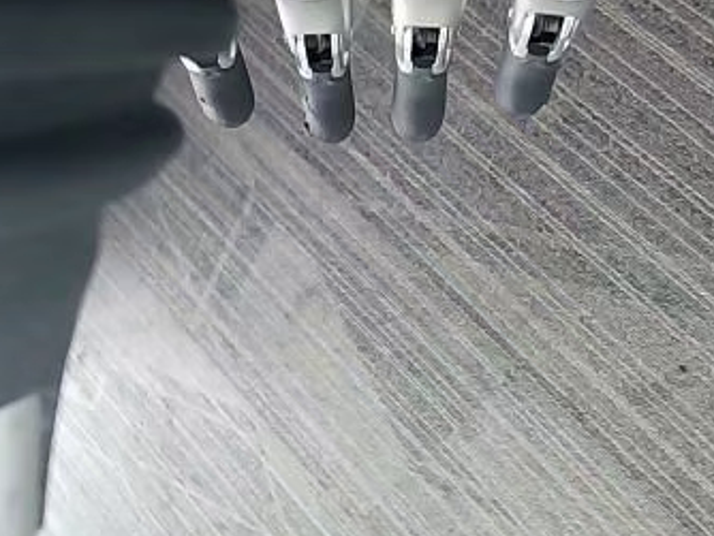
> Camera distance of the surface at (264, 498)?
48.7 inches
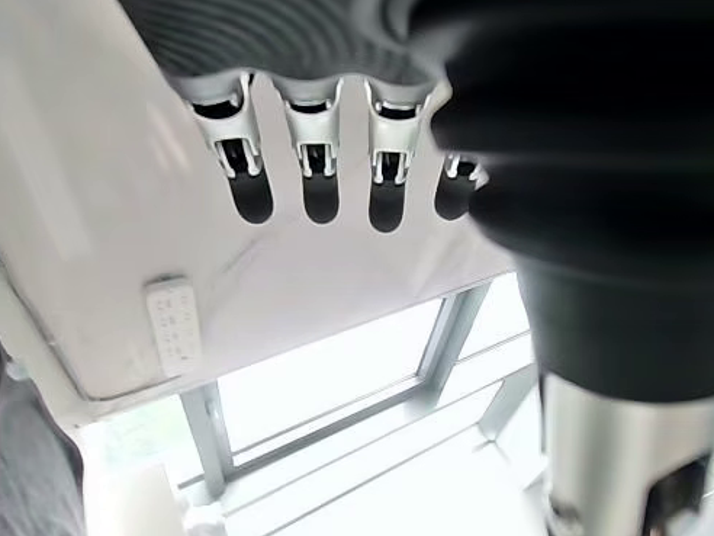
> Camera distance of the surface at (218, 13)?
2.8 inches
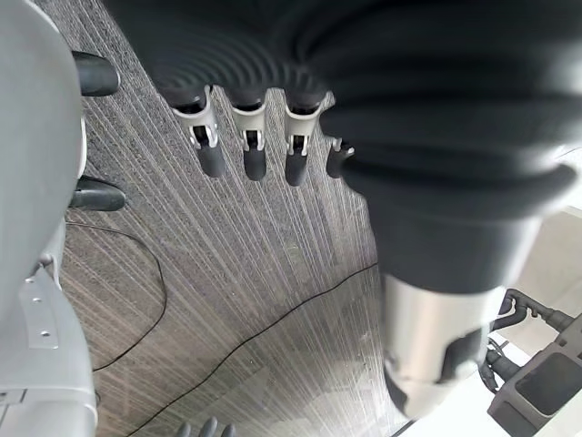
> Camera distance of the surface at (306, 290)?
42.8 inches
